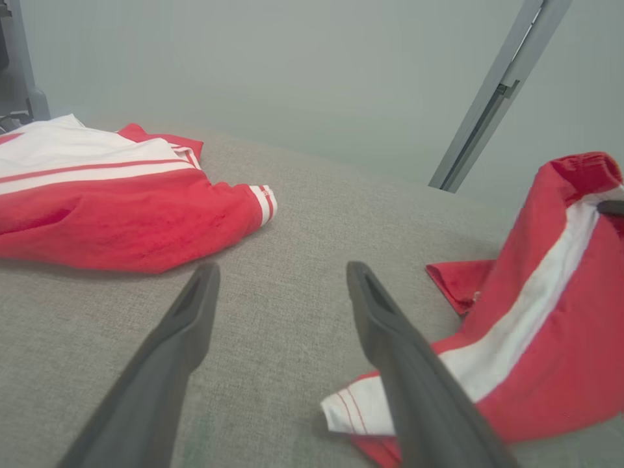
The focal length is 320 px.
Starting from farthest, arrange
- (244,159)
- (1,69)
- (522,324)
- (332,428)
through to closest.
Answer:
(1,69) → (244,159) → (522,324) → (332,428)

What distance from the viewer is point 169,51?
0.630 meters

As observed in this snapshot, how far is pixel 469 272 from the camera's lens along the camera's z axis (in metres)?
0.266

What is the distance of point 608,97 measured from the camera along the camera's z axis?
637mm

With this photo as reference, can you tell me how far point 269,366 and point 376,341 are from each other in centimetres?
10.9

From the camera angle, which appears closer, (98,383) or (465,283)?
(98,383)

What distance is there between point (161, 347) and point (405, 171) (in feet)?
2.373

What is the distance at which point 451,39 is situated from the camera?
60.4 centimetres

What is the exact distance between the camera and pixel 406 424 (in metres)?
0.064

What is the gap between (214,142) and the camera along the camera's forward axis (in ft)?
1.211

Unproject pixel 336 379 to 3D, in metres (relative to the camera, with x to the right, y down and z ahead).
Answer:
(0.014, 0.081, 0.175)

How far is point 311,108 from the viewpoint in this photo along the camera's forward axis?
2.217 ft

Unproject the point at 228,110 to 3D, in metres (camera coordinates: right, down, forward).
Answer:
(-0.179, -0.265, 0.688)

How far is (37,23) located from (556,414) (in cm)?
95.9

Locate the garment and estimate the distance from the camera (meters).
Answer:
[556,312], 0.188 meters

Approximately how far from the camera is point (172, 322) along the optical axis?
7.6 cm

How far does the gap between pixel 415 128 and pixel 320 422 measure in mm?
648

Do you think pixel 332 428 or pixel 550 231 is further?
pixel 550 231
